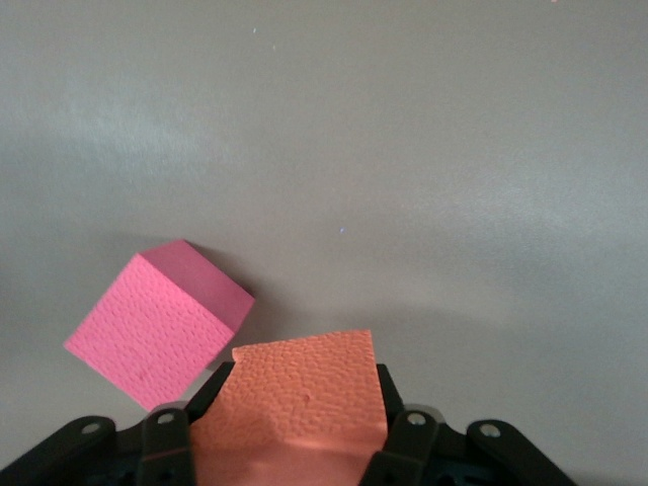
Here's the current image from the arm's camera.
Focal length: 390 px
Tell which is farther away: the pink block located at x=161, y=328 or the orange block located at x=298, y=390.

The pink block

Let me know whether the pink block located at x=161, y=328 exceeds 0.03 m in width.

Yes

